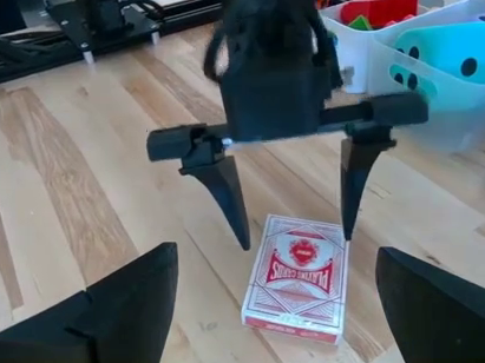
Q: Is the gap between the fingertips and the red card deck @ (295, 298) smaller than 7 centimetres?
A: No
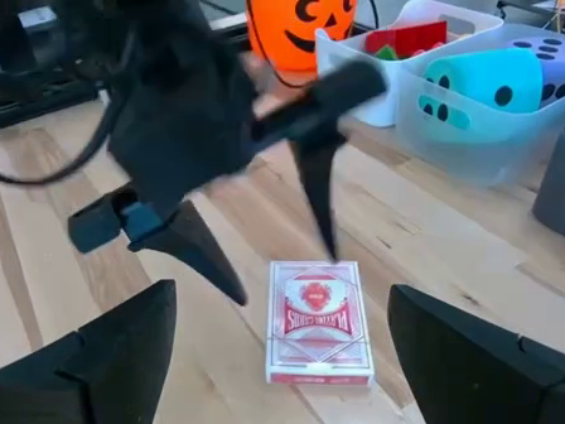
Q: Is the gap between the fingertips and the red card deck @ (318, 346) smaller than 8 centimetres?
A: No
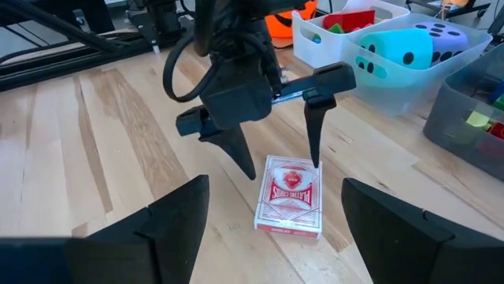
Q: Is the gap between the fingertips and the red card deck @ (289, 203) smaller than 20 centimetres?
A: Yes
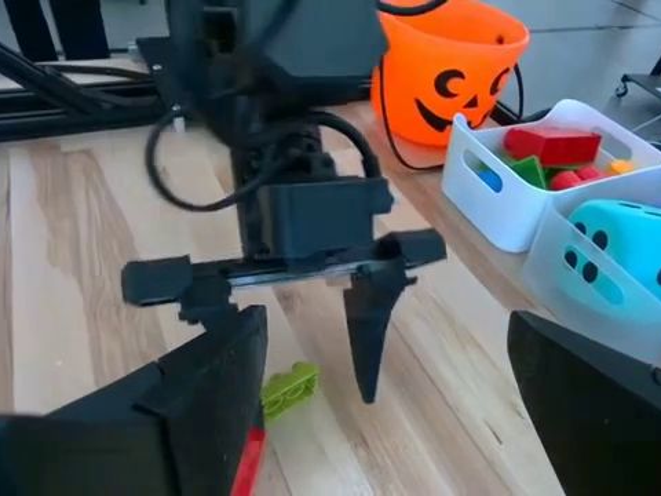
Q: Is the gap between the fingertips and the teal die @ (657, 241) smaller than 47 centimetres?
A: Yes
